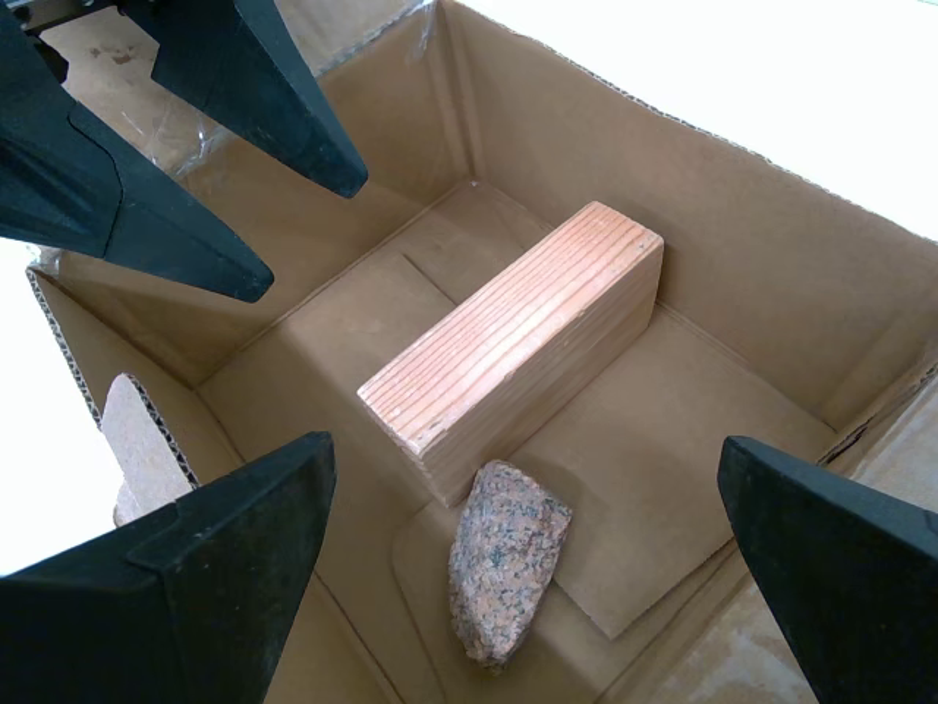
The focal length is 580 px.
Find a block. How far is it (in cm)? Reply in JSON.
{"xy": [500, 365], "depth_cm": 19.9}
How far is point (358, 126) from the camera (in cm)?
26.2
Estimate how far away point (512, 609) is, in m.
0.19
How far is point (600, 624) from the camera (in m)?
0.21
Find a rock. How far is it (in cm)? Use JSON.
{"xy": [513, 524], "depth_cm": 20.2}
